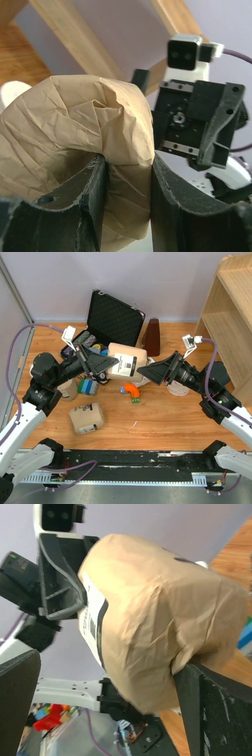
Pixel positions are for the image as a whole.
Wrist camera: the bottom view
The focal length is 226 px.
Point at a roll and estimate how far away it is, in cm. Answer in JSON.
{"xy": [155, 614], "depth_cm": 11.8}
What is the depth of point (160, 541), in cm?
74.7
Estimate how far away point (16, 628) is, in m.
0.416
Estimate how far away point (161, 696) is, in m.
0.150
